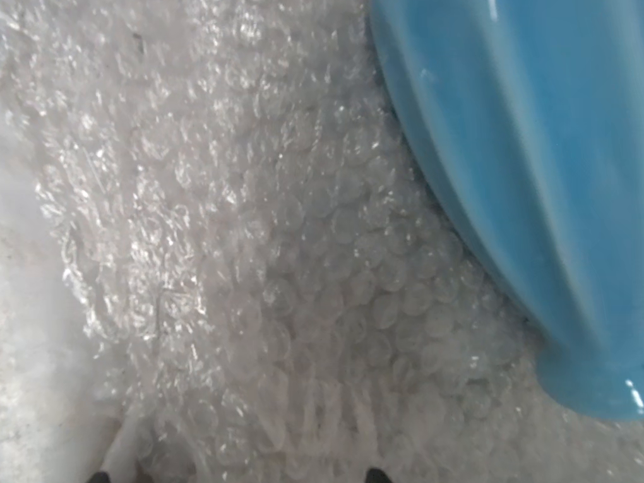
**Question:** Tell me which of the spot at x=242, y=300 and the spot at x=552, y=137 is more distant from the lens. Answer in a sentence.
**Answer:** I'd go with the spot at x=242, y=300.

**Question:** I need to know which is nearer the camera, the spot at x=335, y=260 or the spot at x=567, y=229. Answer in a sentence.
**Answer:** That would be the spot at x=567, y=229.

**Question:** Please tell me the depth of the spot at x=588, y=28 as seen from the camera. Answer in a sentence.
**Answer:** It's about 9.0 centimetres away.

**Question:** How far is the spot at x=242, y=300 located from the spot at x=588, y=28? Tell me briefly.
**Answer:** About 9.1 centimetres, straight-line.

**Question:** How far is the spot at x=642, y=425 from where the picture was taken? Answer in a sentence.
**Answer:** The camera is 18.1 centimetres from the spot at x=642, y=425.

**Question:** How far apart, point to point, are the spot at x=567, y=229 and the spot at x=642, y=425? Answer in a sentence.
**Answer:** That's roughly 12.1 centimetres.

**Question:** the depth at the spot at x=453, y=90? Tell me briefly.
**Answer:** 9.6 centimetres or so.

